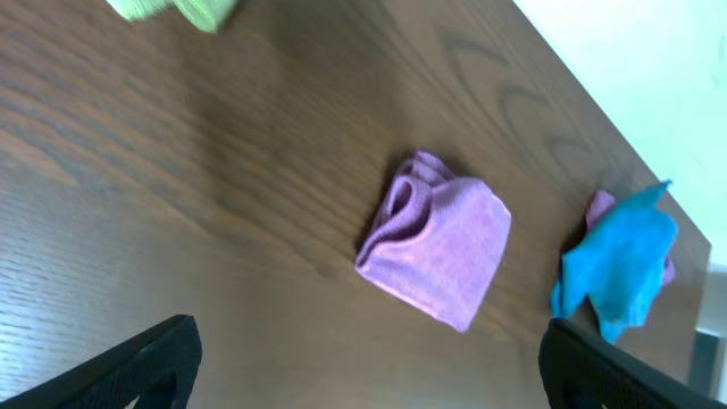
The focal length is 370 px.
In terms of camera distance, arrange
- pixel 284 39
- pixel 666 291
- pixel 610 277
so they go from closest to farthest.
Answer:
pixel 284 39 < pixel 610 277 < pixel 666 291

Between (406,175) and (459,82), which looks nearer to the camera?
(406,175)

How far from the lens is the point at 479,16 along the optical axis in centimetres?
37.9

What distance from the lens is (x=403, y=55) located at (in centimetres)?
32.8

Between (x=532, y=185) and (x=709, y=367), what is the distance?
38.35 inches

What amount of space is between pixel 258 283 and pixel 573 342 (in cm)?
22.5

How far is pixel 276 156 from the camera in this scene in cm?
26.9

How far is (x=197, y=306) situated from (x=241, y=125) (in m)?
0.125

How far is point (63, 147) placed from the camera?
0.663ft

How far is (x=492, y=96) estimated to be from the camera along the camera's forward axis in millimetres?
395

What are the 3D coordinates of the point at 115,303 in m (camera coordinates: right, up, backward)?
(-0.151, -0.059, -0.219)

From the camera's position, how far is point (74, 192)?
0.206m

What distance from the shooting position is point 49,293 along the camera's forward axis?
0.202 meters

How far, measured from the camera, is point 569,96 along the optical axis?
481 millimetres

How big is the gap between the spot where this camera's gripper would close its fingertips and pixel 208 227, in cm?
18.4

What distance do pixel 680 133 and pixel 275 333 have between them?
0.661 meters

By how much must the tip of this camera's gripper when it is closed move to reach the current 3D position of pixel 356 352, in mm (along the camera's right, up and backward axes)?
(-8, -93, -221)

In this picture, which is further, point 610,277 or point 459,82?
point 610,277

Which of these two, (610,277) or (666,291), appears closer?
(610,277)

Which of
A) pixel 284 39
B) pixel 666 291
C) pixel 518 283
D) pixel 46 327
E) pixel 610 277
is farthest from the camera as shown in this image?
pixel 666 291

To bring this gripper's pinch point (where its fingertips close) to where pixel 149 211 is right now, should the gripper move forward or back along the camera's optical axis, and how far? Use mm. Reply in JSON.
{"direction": "forward", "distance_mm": 132}

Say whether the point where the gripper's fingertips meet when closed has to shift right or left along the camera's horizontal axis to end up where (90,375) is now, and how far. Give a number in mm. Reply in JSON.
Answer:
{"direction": "left", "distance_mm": 46}

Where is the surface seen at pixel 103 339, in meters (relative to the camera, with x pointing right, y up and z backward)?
(-0.156, -0.079, -0.217)

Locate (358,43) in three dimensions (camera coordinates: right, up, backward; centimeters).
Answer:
(-0.7, 13.2, -30.1)

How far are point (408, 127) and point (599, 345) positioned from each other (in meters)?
0.278

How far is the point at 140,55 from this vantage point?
22.0 cm

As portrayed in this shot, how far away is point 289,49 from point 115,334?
0.220m
